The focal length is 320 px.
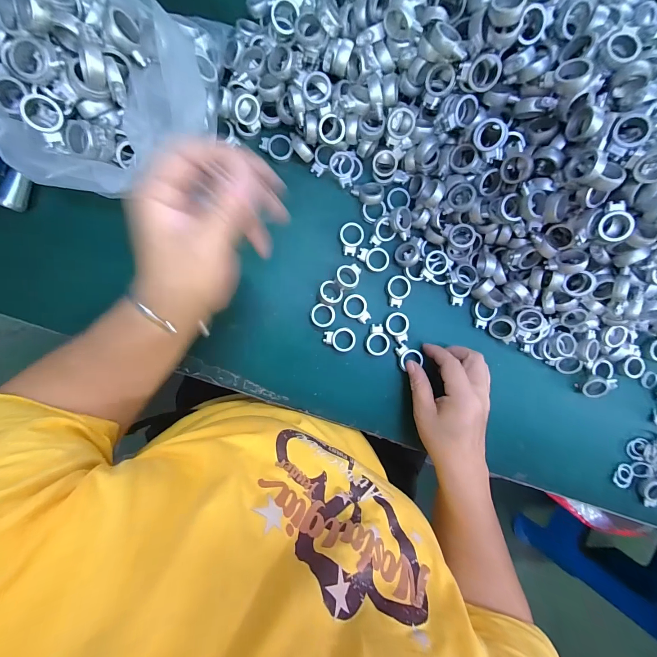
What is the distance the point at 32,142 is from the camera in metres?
0.248

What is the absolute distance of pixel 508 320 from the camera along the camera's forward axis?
349 millimetres

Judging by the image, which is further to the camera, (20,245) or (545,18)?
(20,245)

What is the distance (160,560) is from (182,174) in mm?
194

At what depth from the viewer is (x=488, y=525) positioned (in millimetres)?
316

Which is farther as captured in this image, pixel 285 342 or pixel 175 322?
pixel 285 342

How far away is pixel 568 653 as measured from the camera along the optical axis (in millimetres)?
1119

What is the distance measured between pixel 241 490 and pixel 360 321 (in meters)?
0.209

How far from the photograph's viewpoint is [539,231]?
0.310 metres

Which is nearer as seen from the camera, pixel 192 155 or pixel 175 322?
pixel 192 155

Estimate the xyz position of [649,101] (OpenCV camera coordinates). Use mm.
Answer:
(260, -184, 261)

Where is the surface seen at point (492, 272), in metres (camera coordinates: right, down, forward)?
(0.172, -0.058, 0.338)

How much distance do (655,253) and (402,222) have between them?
224 millimetres

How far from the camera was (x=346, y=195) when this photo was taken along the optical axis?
0.346m

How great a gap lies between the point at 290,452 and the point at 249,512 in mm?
65

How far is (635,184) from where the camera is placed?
10.71 inches

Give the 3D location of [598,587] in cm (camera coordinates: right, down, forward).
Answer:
(73.6, 70.8, 87.8)

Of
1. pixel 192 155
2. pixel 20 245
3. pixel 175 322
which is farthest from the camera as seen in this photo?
pixel 20 245

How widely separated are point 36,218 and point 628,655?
5.705 feet

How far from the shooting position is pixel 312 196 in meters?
0.347

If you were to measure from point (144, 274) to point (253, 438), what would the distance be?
0.449ft

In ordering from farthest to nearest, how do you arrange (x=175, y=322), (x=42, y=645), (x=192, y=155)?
(x=175, y=322)
(x=192, y=155)
(x=42, y=645)

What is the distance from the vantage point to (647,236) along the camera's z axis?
0.924 ft
